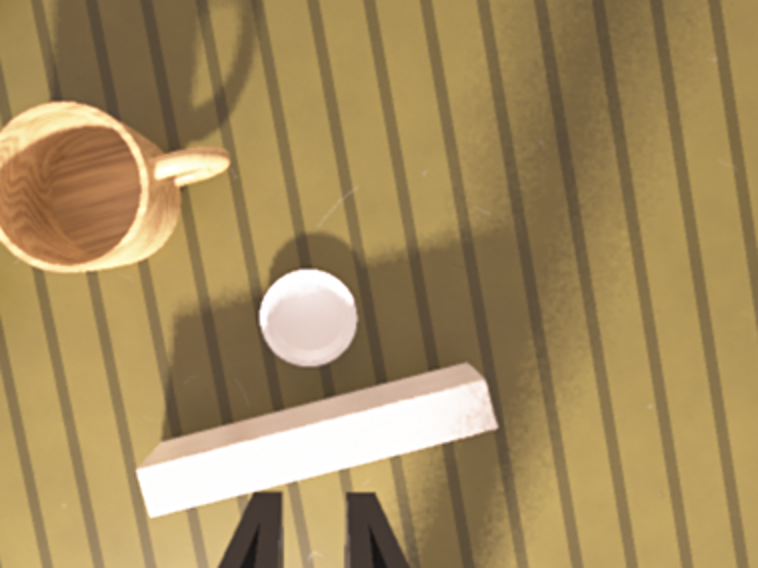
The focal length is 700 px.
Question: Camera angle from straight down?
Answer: 5 deg

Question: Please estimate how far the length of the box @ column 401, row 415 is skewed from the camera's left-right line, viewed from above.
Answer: 15 deg

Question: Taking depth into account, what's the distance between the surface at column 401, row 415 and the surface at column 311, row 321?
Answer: 77 millimetres

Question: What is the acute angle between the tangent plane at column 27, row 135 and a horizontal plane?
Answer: 90 deg

